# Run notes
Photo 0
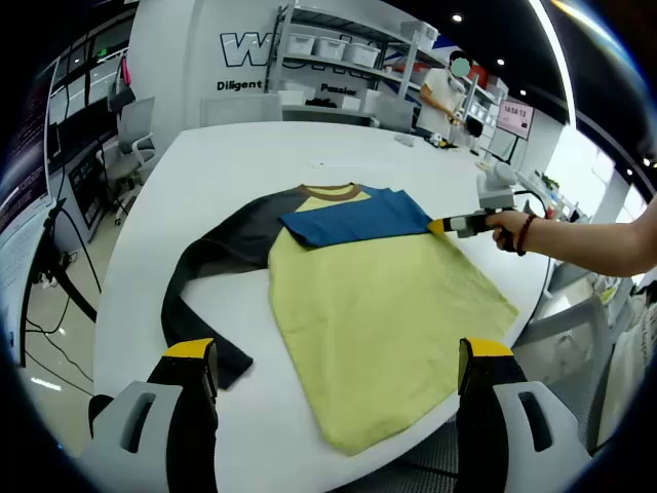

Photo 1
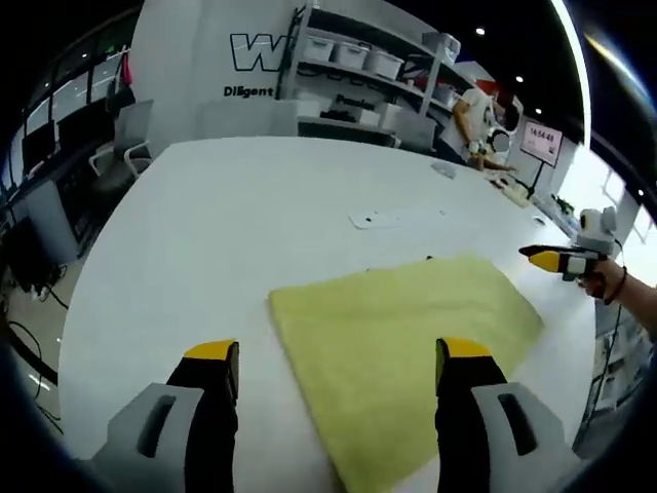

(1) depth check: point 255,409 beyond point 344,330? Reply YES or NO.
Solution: NO.
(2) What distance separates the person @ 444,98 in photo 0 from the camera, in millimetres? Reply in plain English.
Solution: Seen from the camera, the person @ 444,98 in photo 0 lies at a depth of 1347 millimeters.
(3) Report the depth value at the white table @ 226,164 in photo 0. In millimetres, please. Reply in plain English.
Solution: The distance between the lens and the white table @ 226,164 in photo 0 is 485 millimeters.
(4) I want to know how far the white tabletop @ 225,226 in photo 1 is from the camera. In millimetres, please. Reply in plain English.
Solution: From the look of it, the white tabletop @ 225,226 in photo 1 is 286 millimeters from the camera.
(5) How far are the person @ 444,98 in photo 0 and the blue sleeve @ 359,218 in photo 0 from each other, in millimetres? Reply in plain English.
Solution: From the person @ 444,98 in photo 0 to the blue sleeve @ 359,218 in photo 0 it is 1784 millimeters.
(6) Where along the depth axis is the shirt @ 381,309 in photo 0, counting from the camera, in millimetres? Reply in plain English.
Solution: The z-distance from the camera to the shirt @ 381,309 in photo 0 is 255 millimeters.
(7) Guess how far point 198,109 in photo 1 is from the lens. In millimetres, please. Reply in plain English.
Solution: The estimated depth of point 198,109 in photo 1 from the camera is 603 millimeters.
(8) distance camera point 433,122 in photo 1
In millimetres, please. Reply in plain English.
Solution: Measured from the camera, point 433,122 in photo 1 is 2059 millimeters away.
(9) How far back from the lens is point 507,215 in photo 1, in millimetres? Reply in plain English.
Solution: The camera is separated from point 507,215 in photo 1 by 653 millimeters.
